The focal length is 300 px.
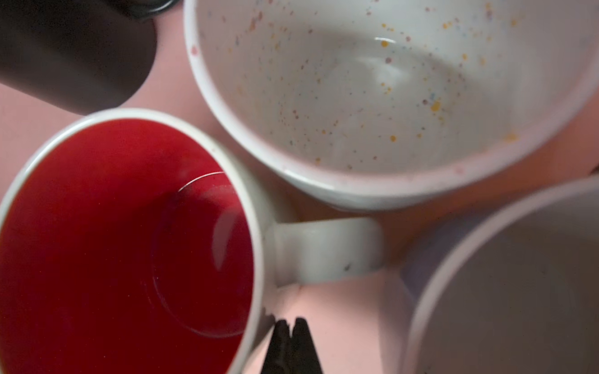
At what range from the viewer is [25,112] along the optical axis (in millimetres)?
191

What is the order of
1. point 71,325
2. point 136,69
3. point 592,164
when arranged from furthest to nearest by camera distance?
point 136,69
point 592,164
point 71,325

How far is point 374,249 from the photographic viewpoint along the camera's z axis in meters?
0.09

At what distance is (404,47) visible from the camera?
0.463 feet

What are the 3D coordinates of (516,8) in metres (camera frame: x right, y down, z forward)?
(0.056, -0.044, 0.079)

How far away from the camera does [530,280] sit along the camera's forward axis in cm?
13.1

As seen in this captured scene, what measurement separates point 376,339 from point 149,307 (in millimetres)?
102

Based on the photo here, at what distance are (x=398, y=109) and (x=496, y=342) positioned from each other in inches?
3.89

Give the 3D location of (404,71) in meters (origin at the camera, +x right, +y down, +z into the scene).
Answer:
(0.048, -0.051, 0.142)

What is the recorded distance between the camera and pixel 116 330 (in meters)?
0.12

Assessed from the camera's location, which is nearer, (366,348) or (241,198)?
(241,198)

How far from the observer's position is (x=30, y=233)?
0.09m

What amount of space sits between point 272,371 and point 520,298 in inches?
4.38

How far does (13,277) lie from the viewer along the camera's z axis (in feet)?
0.29

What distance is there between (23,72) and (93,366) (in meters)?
0.12

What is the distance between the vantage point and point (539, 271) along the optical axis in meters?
0.13

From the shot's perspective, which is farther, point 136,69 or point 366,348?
point 136,69

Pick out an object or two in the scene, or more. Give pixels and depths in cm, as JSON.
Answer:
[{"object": "speckled white mug", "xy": [397, 43], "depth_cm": 14.2}, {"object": "lavender mug", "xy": [560, 301], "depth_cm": 12.9}]
